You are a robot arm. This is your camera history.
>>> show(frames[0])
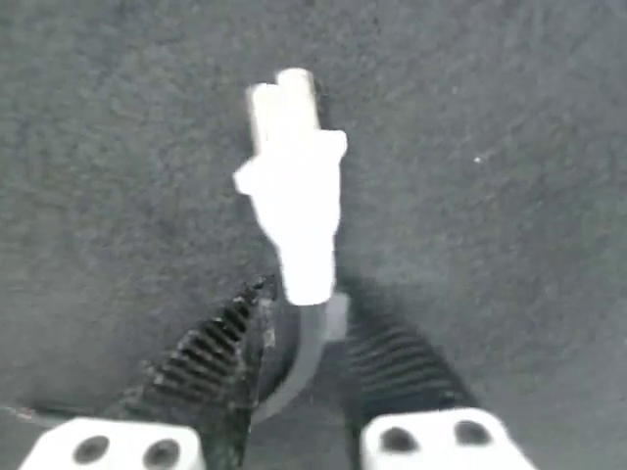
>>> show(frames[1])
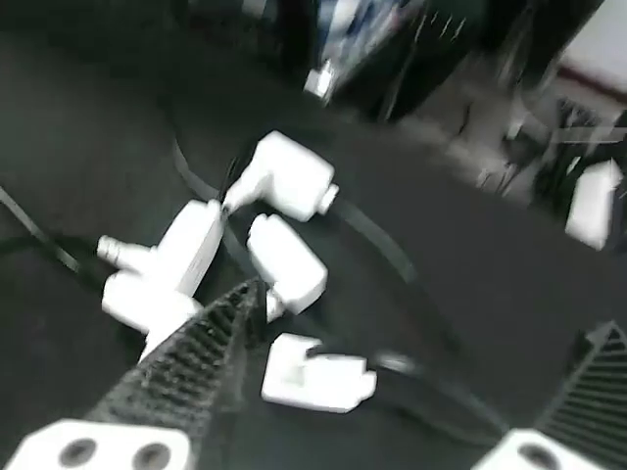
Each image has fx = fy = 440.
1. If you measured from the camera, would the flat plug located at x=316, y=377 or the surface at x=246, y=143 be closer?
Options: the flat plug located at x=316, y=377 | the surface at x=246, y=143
the flat plug located at x=316, y=377
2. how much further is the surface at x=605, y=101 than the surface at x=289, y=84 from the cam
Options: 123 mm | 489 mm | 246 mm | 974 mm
974 mm
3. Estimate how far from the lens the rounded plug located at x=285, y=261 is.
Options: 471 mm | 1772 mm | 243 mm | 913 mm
243 mm
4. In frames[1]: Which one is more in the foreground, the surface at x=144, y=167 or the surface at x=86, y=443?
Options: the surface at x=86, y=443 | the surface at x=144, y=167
the surface at x=86, y=443
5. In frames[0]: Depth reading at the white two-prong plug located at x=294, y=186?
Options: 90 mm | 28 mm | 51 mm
90 mm
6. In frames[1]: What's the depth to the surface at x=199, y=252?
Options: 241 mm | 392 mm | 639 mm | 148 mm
241 mm
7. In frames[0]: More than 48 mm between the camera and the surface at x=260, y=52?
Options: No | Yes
Yes
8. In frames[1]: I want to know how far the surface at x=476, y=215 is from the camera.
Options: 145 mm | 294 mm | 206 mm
294 mm
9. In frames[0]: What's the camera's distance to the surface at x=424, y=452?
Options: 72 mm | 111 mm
72 mm
